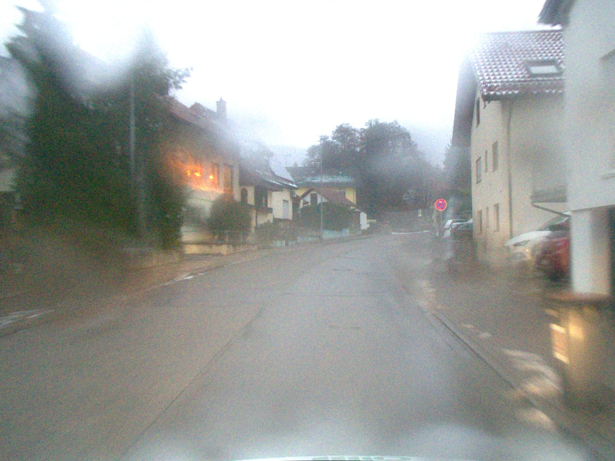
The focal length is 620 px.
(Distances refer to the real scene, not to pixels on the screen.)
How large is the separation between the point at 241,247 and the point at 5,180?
50.3ft

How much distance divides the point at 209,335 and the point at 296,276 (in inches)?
410

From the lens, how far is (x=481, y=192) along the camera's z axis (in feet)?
102

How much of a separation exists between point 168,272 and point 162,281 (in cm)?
204

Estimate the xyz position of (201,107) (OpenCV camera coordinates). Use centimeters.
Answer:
(-712, -787, 4194)

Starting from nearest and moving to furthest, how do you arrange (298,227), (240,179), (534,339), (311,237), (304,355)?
(304,355) < (534,339) < (240,179) < (311,237) < (298,227)

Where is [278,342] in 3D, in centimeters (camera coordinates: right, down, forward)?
(-41, 153, 890)

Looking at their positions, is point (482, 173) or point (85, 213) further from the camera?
point (482, 173)

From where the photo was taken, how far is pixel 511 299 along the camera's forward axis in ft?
42.1

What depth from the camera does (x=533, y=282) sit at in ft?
49.3

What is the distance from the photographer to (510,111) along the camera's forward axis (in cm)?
2468

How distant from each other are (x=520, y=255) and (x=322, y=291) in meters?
7.15

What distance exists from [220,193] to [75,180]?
669 inches

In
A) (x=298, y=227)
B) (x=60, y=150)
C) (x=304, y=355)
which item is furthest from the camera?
(x=298, y=227)

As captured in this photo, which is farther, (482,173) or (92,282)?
(482,173)

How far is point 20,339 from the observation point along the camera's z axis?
8.79 m

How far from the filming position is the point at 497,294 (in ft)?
45.8

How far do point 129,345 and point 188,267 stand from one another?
13.7 meters

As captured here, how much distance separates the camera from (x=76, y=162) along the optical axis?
20051mm

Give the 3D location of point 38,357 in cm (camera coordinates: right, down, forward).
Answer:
(-326, 146, 765)

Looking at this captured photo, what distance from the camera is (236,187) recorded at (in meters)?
39.2

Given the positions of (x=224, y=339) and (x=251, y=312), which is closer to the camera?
(x=224, y=339)

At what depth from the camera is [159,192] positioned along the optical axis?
70.2ft
